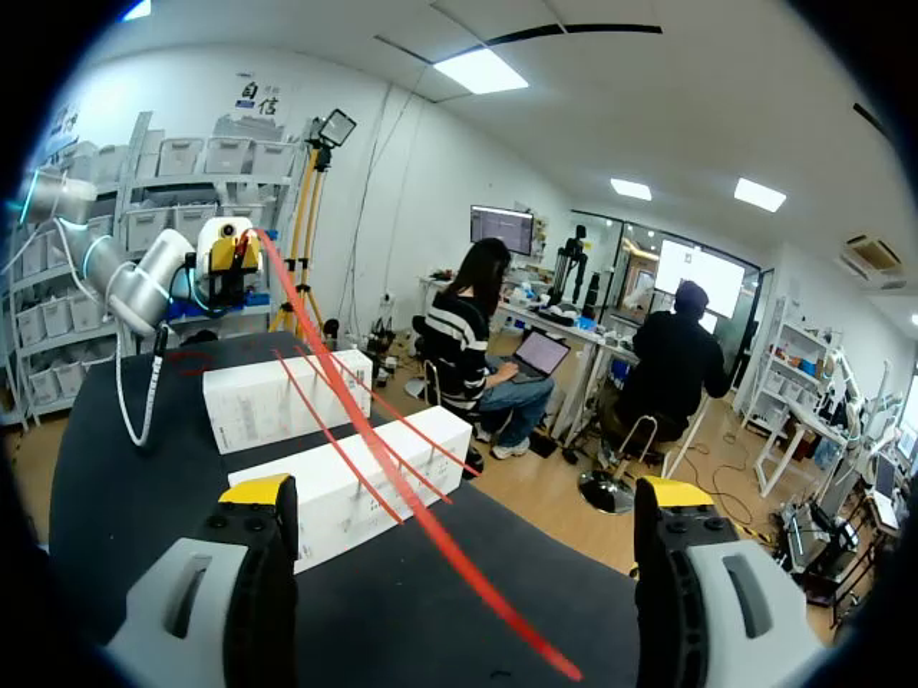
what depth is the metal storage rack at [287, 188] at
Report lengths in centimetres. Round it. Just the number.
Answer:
169
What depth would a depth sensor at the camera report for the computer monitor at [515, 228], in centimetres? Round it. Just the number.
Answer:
230
